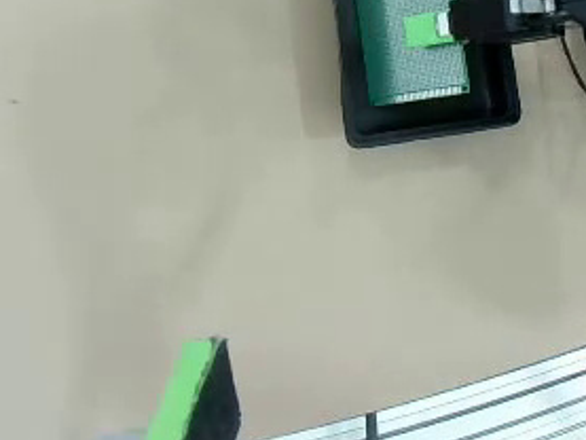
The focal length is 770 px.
the spot at pixel (254, 104) camera depth: 0.549 meters
depth to the spot at pixel (125, 402): 0.551 meters
Euclidean the spot at pixel (106, 314)–the spot at pixel (254, 104): 0.186 meters
the spot at pixel (356, 373) z distance from camera: 0.581 meters
the spot at pixel (106, 314) distance to camera: 0.543 meters
spatial distance the spot at pixel (13, 134) to the spot at pixel (125, 402): 0.208 meters
